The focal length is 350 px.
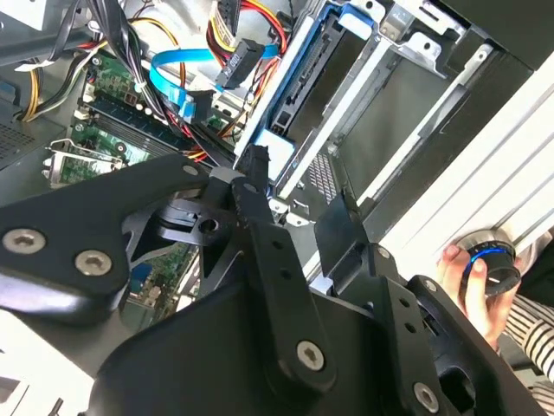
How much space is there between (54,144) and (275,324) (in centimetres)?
35.5

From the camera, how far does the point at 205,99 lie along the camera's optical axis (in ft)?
0.541

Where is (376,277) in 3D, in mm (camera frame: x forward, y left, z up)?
(103, -31, -21)

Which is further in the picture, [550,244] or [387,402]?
[550,244]

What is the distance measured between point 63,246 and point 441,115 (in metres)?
0.180

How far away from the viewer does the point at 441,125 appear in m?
0.179

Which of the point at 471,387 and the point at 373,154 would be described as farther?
the point at 373,154

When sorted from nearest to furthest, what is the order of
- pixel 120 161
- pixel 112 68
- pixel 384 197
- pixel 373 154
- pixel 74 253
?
pixel 74 253, pixel 384 197, pixel 373 154, pixel 112 68, pixel 120 161

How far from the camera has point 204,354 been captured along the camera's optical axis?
0.199 ft

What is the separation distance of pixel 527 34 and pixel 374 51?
6.7 cm

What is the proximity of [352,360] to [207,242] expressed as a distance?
5.5cm

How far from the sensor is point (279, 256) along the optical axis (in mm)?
85

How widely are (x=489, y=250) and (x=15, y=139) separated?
51.5 centimetres

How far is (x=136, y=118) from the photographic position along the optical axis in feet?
1.066

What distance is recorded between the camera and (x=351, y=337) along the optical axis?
0.080 meters

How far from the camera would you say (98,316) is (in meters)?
0.063

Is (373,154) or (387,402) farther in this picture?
(373,154)

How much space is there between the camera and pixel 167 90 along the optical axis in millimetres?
173

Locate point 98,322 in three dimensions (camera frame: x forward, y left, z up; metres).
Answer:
(0.064, 0.033, -0.022)

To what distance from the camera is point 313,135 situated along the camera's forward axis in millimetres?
203

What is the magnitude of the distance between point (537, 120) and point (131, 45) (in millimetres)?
389

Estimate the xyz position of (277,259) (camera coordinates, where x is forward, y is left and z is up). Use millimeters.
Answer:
(84, -1, -13)

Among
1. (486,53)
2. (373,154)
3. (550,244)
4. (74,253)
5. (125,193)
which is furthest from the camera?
(550,244)
